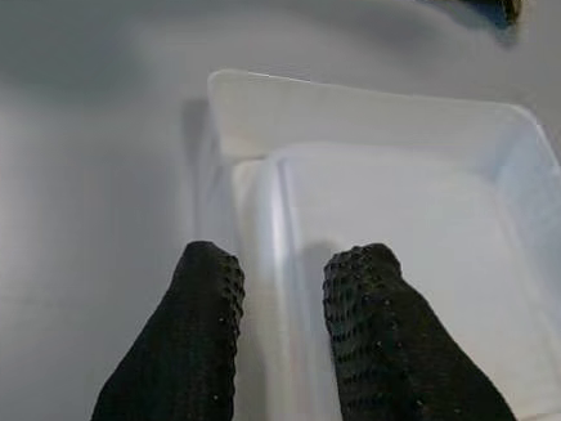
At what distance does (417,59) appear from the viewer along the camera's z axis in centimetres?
23.0

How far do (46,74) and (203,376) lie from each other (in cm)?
13.6

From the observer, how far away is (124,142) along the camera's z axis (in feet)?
0.520

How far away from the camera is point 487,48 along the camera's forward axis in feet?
0.828

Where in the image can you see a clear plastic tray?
(416, 215)

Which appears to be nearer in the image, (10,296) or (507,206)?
(10,296)

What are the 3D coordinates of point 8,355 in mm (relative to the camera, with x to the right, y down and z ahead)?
(-64, 34, 116)

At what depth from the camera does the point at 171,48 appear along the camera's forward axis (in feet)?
0.610

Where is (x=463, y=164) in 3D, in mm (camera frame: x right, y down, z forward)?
(64, -16, 185)

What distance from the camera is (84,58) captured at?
171mm

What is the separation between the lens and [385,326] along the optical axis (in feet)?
0.241

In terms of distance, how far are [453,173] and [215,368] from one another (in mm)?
139

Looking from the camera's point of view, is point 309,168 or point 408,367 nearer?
point 408,367

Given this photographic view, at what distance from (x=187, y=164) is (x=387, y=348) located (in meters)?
0.104

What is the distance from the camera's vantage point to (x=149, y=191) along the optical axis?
0.497ft

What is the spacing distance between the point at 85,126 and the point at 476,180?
0.432ft

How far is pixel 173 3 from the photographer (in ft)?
0.653

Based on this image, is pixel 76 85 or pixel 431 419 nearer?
pixel 431 419
